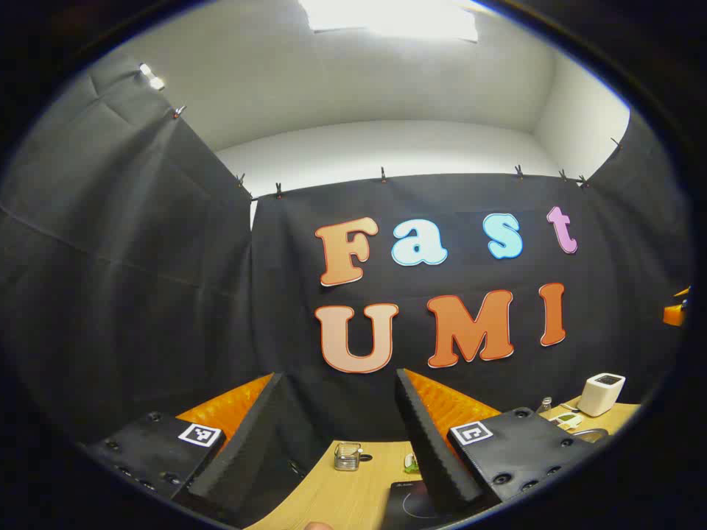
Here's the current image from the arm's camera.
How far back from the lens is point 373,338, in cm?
76 centimetres

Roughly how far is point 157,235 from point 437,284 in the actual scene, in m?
0.92 metres

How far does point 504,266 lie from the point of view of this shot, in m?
0.78 metres

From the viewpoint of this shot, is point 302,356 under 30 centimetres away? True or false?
false

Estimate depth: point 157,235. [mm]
491 millimetres

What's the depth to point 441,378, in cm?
68 centimetres

